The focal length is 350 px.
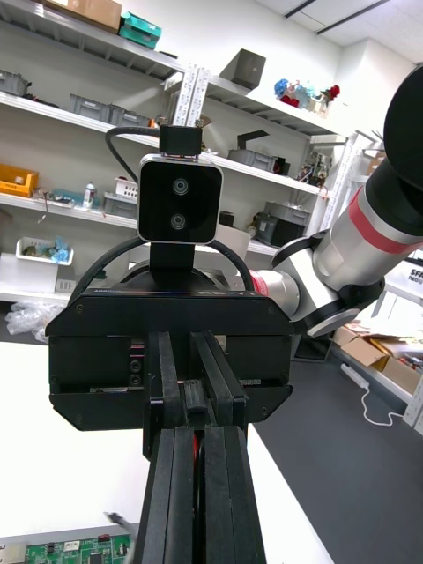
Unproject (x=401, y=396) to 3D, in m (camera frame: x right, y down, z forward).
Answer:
(1.521, 0.913, 2.704)

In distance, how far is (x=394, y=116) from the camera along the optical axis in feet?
0.95

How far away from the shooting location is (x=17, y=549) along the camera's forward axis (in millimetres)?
281

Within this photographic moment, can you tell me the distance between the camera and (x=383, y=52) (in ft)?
10.28

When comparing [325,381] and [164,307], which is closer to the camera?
[164,307]

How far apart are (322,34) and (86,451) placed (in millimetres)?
3844

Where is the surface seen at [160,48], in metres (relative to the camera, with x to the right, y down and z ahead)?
(-0.375, -1.834, 2.694)

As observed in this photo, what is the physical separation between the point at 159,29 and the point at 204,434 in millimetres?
2677

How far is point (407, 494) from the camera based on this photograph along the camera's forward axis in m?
1.77

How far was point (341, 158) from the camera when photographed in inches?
123.45

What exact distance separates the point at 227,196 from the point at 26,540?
10.486ft

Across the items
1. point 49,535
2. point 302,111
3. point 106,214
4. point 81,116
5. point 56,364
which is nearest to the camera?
point 56,364

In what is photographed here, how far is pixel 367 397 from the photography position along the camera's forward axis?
2758 millimetres

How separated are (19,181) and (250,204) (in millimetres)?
2018

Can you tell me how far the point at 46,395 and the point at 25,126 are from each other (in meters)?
2.43

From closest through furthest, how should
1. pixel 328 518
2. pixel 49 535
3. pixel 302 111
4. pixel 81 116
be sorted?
1. pixel 49 535
2. pixel 328 518
3. pixel 81 116
4. pixel 302 111

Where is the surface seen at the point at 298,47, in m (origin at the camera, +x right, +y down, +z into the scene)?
(0.816, -2.128, 3.112)

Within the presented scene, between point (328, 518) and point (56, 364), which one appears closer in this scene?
point (56, 364)

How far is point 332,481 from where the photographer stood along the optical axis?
1723 millimetres

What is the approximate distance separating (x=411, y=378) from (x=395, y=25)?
288.9cm

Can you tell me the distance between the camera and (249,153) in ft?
9.07

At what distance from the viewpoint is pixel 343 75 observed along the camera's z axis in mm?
3252
